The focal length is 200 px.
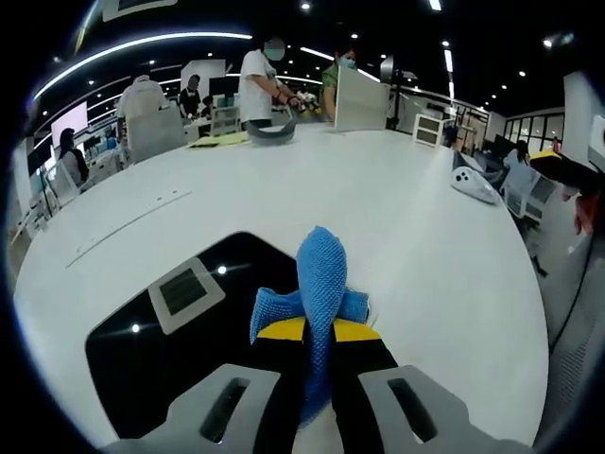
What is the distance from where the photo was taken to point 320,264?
118 millimetres

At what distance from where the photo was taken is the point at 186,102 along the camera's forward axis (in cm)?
259.0

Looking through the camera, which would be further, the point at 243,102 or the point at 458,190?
the point at 243,102

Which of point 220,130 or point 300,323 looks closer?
point 300,323

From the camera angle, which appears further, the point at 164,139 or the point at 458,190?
the point at 164,139

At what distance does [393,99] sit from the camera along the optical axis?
1441 millimetres

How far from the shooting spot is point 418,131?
993 mm

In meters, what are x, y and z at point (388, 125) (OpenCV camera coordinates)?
(0.697, -0.996, 1.590)

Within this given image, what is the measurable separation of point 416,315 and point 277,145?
0.62m

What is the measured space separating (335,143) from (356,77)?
0.52m

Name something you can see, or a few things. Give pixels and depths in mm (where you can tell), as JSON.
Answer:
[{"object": "white table", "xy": [416, 235], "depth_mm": 227}, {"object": "blue cleaning cloth", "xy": [320, 284], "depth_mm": 110}, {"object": "dark rectangular mirror", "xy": [158, 333]}]

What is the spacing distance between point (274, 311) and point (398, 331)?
93 mm

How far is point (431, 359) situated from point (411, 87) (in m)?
6.38

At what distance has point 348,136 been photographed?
0.83 meters

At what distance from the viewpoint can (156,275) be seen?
0.493 ft

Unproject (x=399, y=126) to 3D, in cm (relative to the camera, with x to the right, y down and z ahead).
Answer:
(84.7, -104.1, 164.5)

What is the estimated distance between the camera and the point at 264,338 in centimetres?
8.0

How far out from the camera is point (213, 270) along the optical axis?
161mm
